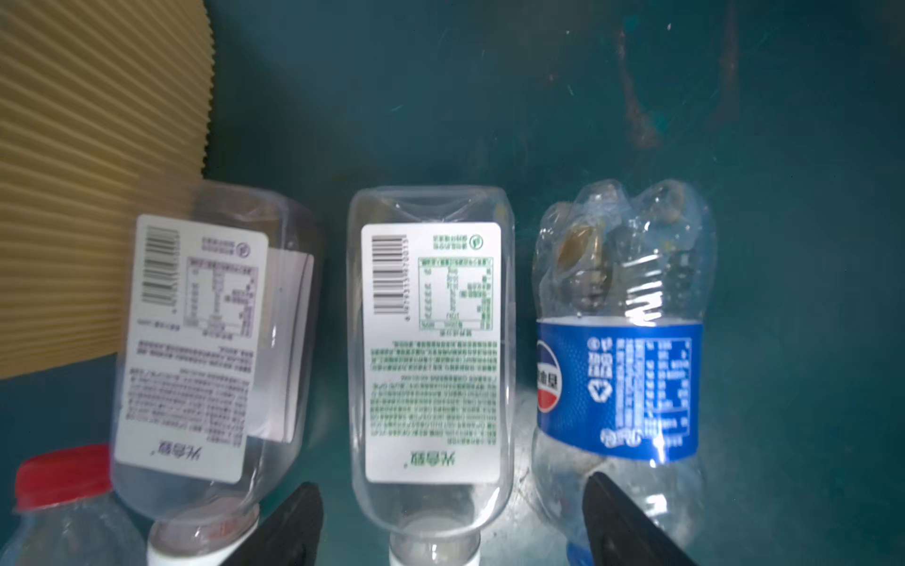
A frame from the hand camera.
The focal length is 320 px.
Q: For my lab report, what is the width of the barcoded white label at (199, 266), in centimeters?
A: 5.0
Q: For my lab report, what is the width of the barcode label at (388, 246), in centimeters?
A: 1.3
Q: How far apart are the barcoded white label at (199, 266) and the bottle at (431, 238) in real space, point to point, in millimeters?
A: 88
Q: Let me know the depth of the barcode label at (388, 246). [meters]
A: 0.118
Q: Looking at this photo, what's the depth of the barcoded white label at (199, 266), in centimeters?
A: 12.0
